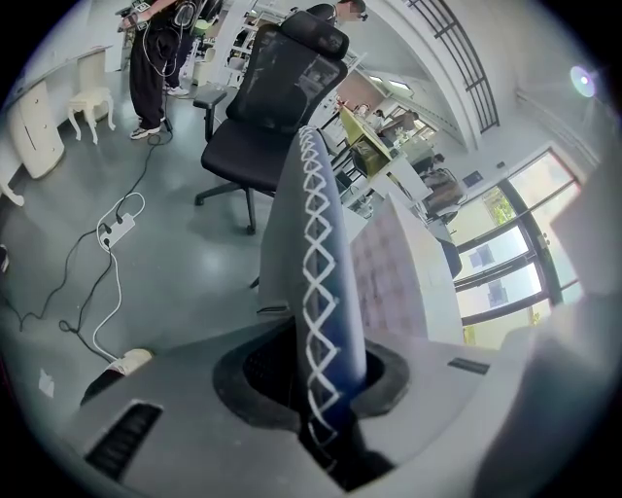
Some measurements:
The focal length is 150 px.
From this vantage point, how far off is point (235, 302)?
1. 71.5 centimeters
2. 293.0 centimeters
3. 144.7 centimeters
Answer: 1
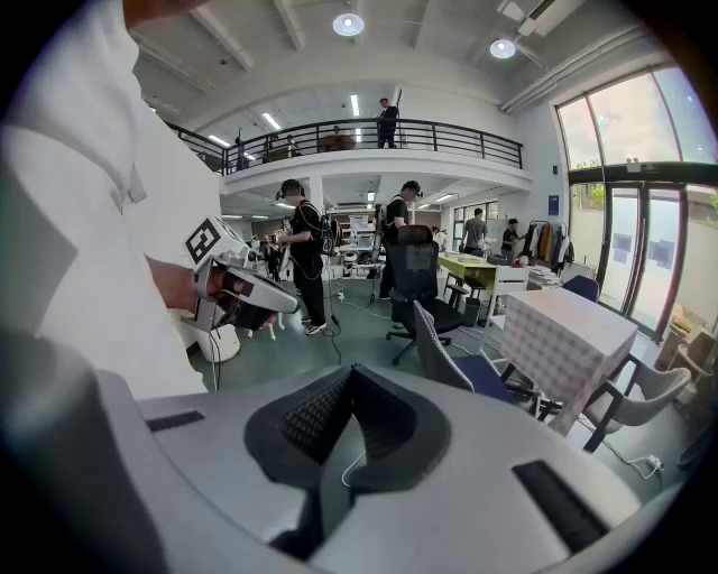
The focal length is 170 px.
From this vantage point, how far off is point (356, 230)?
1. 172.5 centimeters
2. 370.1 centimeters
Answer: 2
